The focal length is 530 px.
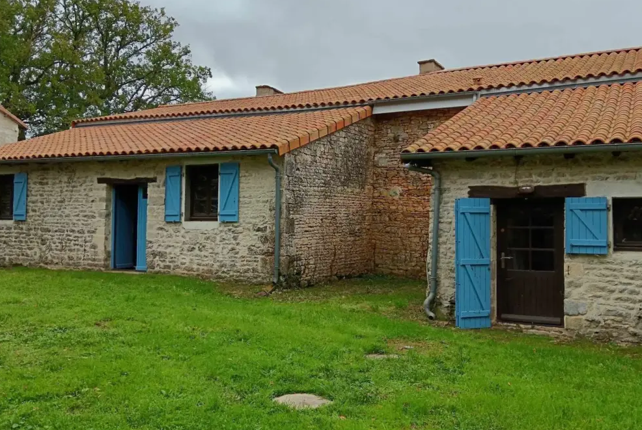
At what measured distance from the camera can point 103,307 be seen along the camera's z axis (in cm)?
793

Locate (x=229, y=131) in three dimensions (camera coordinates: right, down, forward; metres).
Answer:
(-2.11, -1.94, 12.16)

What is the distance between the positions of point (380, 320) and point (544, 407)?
3646mm

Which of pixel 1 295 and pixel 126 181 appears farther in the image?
pixel 126 181

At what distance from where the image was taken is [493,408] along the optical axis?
4246 millimetres

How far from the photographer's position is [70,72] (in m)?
25.7

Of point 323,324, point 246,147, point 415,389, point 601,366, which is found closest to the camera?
point 415,389

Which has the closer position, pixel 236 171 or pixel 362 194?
pixel 236 171

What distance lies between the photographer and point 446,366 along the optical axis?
5.52 metres

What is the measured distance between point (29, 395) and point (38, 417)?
1.65 ft

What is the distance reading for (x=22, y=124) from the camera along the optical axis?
20.0 m

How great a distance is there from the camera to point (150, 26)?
2954cm

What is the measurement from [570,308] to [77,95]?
2563 centimetres

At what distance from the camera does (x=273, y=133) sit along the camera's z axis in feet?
36.1

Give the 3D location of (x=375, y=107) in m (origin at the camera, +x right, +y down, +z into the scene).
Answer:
(1.36, -2.68, 13.13)

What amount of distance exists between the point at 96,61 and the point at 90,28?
6.95 ft

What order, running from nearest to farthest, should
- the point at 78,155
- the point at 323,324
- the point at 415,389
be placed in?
the point at 415,389, the point at 323,324, the point at 78,155

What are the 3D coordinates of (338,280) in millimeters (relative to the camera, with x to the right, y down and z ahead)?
(411, 1490, 12106)

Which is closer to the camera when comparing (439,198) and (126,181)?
(439,198)

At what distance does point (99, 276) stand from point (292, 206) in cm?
441

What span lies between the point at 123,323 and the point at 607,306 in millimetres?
6349

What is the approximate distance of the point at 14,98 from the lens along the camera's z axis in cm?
2431

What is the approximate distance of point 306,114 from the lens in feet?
42.9
